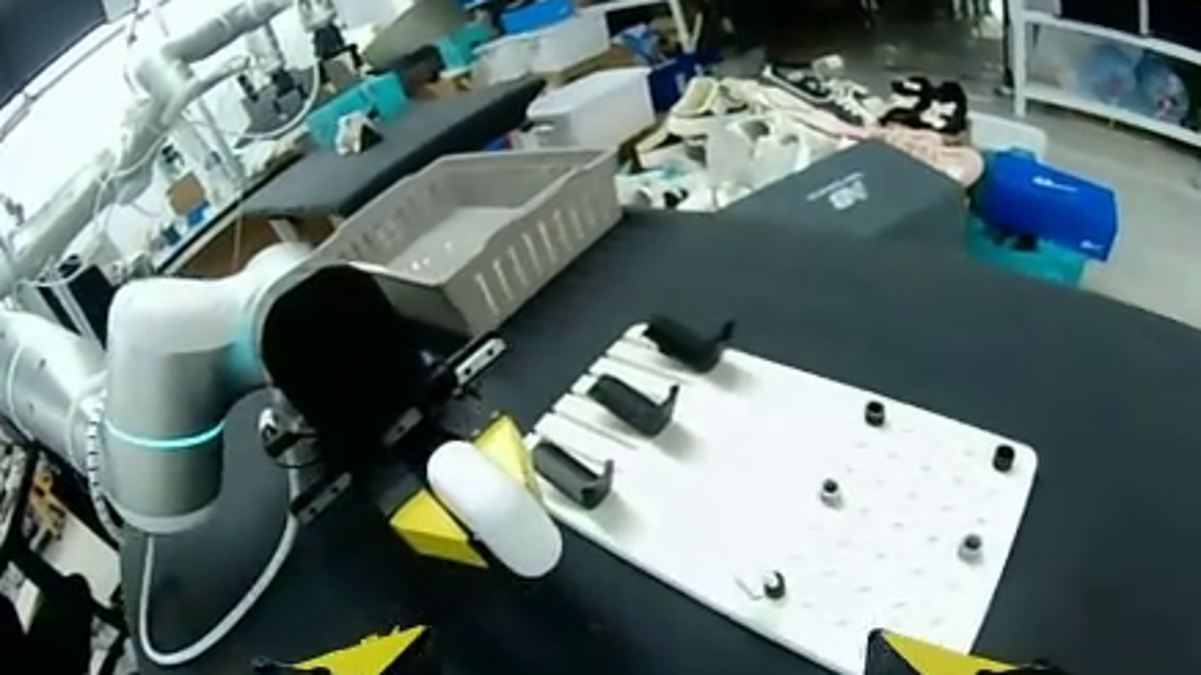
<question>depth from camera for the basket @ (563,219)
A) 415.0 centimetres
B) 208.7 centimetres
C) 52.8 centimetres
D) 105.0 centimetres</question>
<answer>C</answer>
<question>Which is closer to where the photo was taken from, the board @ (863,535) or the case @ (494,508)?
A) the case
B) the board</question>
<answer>A</answer>
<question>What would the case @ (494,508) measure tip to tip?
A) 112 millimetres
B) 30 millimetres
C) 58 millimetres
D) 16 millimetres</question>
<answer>C</answer>
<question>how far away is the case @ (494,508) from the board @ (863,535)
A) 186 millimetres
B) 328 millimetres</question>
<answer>A</answer>
